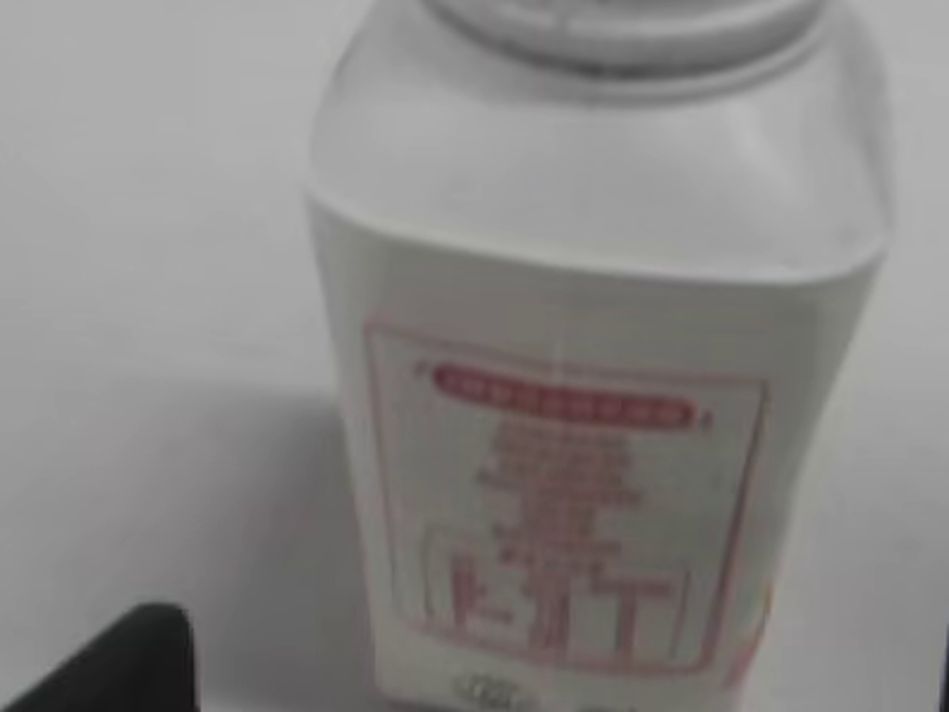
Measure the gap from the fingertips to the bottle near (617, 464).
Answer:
approximately 24mm
